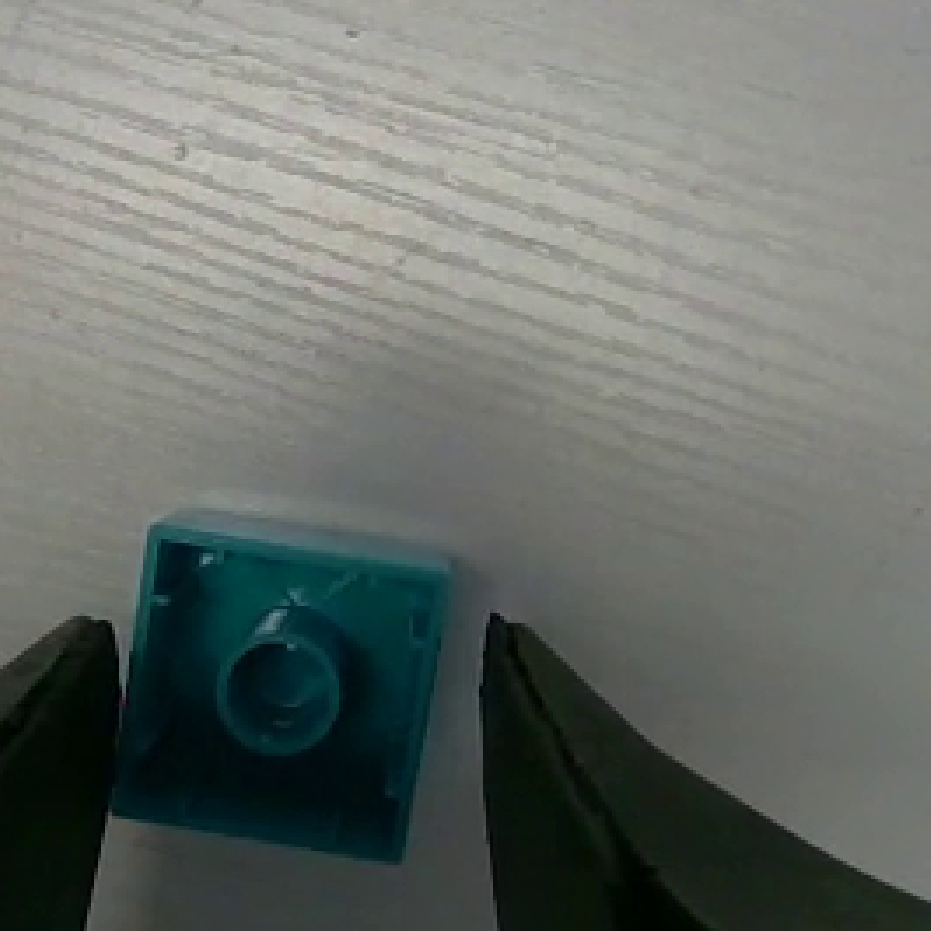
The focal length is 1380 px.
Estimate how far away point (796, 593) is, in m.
0.16
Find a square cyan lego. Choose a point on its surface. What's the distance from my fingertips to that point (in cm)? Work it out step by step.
Where the fingertips would meet: at (296, 656), depth ≈ 14.9 cm
Square cyan lego: at (288, 642), depth ≈ 14.4 cm
Ahead = object depth - fingertip depth = 14.4 - 14.9 = -0.5 cm
Right of the fingertips ≈ -0.1 cm
Down from the fingertips ≈ -0.2 cm
Straight-line distance = √(ahead² + right² + down²) = √((-0.5)² + (-0.1)² + (-0.2)²) = 0.5 cm
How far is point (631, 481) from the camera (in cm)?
16.2
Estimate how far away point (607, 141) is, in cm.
15.9
